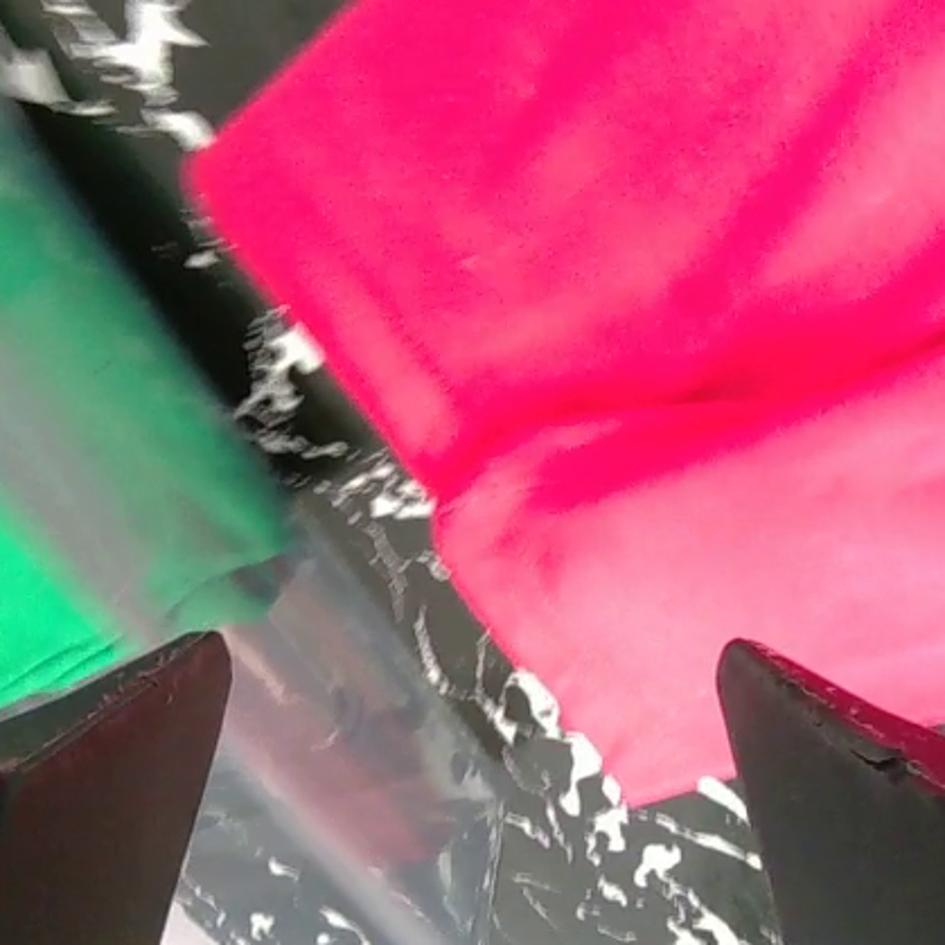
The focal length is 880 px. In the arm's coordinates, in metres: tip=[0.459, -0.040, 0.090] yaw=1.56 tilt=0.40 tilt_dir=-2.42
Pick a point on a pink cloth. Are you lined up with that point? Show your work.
Pink cloth: pixel (770, 319)
Where the gripper would land: (552, 475)
Gap right in the picture ≈ 0.042 m
Gap up in the picture ≈ 0.040 m
Picture right, in the arm's axes = (cos(yaw), sin(yaw)) = (cos(1.56), sin(1.56)) = (0.011, 1.000)
Picture up, in the arm's axes = (-sin(yaw), cos(yaw)) = (-1.000, 0.011)
Move = gap right × picture right + gap up × picture up = 0.042 × (0.011, 1.000) + 0.040 × (-1.000, 0.011) = (-0.040, 0.042) m
Goal = tip + move = (0.459, -0.040) + (-0.040, 0.042) = (0.419, 0.002) m
Distance to move = √((-0.040)² + 0.042²) = 0.058 m
Lined up (within 0.02 m)? 0.058 ≥ 0.02, so no
